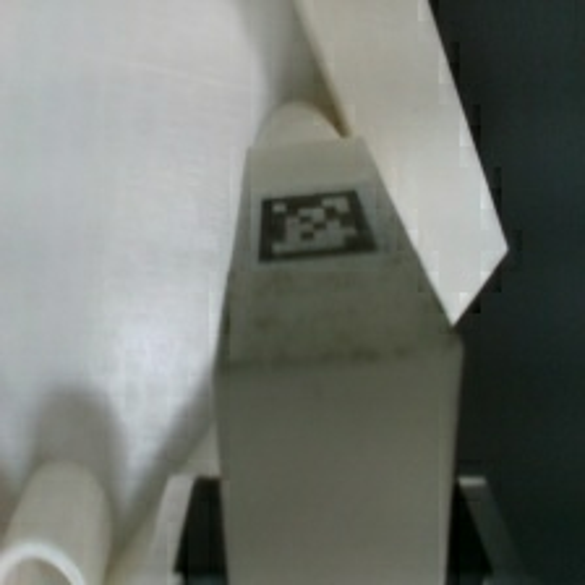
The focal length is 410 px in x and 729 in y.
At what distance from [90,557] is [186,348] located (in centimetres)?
5.0

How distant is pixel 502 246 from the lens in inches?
5.05

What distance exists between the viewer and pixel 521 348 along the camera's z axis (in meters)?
0.17

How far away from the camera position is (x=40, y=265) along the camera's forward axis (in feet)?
0.45

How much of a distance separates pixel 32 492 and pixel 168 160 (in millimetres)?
83

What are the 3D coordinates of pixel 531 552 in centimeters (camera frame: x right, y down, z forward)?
(10.8, 6.8, 18.9)

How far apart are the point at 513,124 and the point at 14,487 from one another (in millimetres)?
196

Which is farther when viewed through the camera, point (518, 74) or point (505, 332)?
point (505, 332)

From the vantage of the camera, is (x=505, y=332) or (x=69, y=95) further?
(x=505, y=332)

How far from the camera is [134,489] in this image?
156 mm

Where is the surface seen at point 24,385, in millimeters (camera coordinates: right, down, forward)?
(-95, 19, 145)

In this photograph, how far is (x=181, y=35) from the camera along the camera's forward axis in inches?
5.03

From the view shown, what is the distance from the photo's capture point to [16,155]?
0.13 metres

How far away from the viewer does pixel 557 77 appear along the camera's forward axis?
0.15m

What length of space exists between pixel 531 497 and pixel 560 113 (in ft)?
0.31

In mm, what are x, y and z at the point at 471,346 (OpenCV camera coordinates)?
(69, 13, 164)

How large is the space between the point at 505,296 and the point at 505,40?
54 mm

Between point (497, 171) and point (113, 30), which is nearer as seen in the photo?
point (113, 30)

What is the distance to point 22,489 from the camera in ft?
0.50

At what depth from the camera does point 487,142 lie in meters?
0.15

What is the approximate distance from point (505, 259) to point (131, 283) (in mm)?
137
